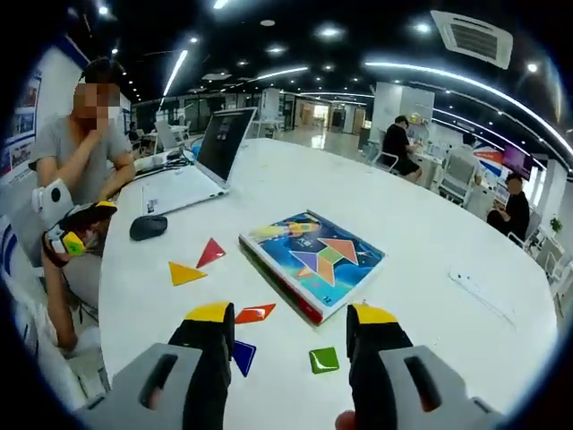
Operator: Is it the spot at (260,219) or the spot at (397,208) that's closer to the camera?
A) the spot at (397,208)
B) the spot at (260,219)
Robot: B
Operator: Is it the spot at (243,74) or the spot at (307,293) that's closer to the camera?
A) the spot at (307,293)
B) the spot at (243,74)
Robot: A
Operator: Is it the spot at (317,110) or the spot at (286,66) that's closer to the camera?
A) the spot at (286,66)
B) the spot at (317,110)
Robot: A
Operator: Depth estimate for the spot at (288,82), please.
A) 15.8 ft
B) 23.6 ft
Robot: A
